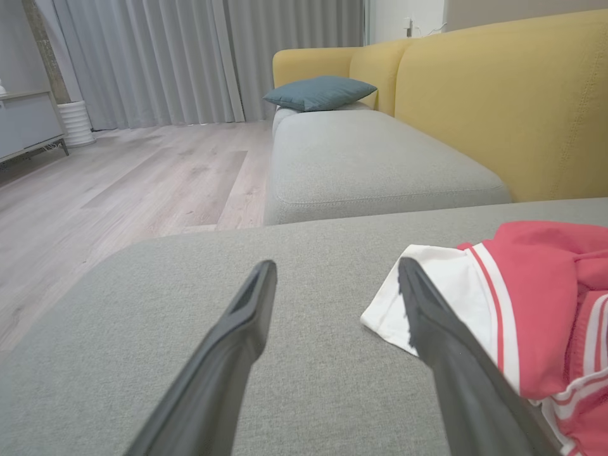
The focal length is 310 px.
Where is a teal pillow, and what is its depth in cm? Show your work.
Position in the image: (325, 92)
Endpoints: (266, 100), (375, 86)
Apparent size = sqrt((375 - 266)^2 + (100 - 86)^2) = 110 px
Actual size: about 63.3 cm
Distance = focal length * actual size / apparent size = 310 * 63.3 / 110 = 178.4 cm
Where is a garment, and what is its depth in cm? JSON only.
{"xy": [598, 315], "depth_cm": 19.7}
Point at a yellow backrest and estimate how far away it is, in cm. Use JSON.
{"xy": [556, 95], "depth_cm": 60.7}
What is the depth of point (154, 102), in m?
3.33
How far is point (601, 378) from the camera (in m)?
0.18
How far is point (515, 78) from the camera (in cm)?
71.7
